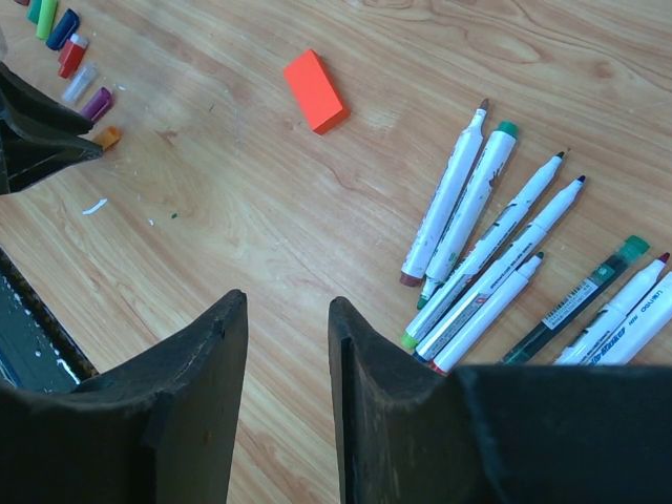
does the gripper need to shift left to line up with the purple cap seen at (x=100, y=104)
yes
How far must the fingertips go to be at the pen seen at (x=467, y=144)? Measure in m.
0.155
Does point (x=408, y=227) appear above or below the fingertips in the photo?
above
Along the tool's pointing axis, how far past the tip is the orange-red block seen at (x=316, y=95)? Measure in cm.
17.7
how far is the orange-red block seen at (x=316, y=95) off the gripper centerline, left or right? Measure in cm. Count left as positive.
-1.3
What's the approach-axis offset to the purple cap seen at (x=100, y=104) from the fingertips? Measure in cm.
26.5
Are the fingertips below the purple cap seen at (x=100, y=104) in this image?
yes
